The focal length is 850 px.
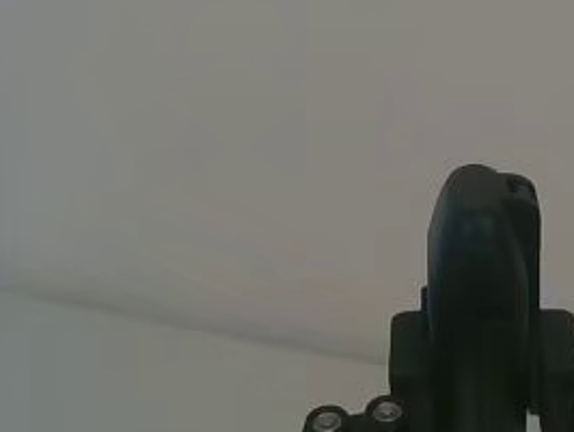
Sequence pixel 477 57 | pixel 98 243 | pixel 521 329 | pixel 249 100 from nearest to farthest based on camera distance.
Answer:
1. pixel 521 329
2. pixel 477 57
3. pixel 249 100
4. pixel 98 243

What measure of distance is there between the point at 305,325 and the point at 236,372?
76 millimetres

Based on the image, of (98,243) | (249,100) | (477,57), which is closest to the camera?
(477,57)

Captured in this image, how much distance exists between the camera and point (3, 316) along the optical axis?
829 millimetres

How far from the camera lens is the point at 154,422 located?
2.152 feet

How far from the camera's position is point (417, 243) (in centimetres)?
67.8

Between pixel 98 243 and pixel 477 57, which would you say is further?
pixel 98 243

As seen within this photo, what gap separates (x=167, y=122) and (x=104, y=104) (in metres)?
0.063

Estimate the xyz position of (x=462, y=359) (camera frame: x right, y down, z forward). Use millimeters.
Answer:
(33, 27, 159)

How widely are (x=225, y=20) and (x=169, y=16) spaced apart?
0.052 metres

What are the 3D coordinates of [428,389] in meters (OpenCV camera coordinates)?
(0.027, 0.033, 0.160)

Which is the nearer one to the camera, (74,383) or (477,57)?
(477,57)

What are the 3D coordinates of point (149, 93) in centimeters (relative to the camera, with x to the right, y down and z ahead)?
(-11.3, -10.4, 74.8)

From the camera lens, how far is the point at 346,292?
726 mm

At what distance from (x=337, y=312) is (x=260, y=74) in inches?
8.31

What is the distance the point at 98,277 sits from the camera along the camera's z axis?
2.769 ft

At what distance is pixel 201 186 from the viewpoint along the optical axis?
2.481 feet

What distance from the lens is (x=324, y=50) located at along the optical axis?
0.658 meters

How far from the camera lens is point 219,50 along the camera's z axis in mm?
702

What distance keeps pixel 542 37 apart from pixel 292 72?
20.2cm

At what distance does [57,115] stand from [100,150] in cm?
5.2

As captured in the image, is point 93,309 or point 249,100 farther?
point 93,309

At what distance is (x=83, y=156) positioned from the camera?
0.804m
